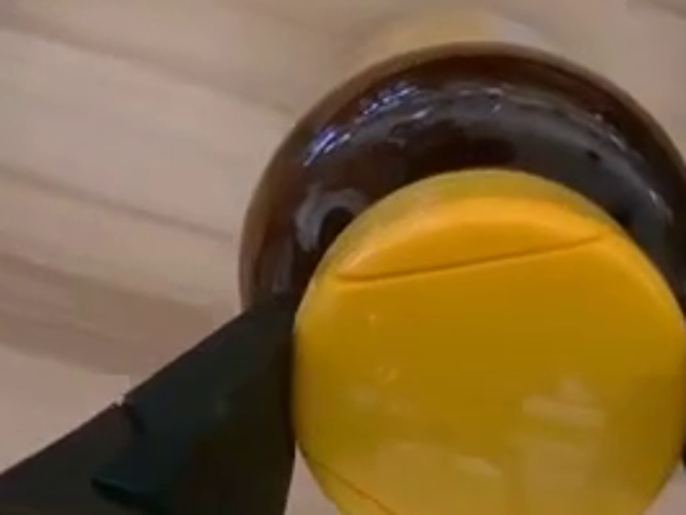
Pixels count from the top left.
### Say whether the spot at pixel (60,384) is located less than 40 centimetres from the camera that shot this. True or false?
True.

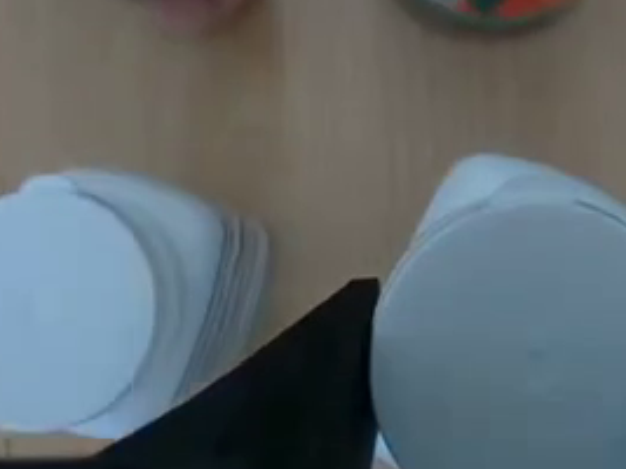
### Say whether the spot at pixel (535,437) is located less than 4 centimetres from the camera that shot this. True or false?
False.

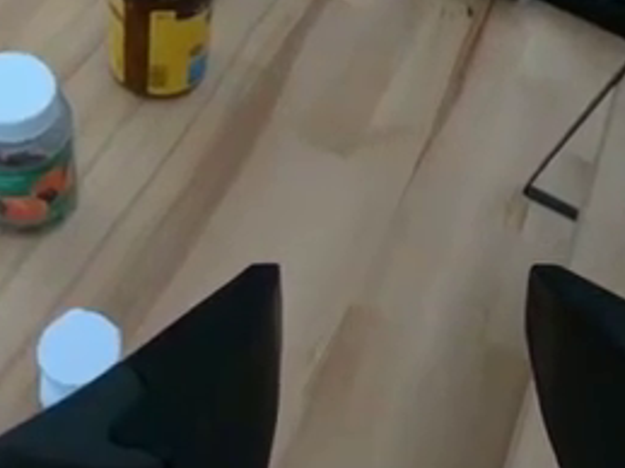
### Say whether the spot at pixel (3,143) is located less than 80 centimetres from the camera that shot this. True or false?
True.

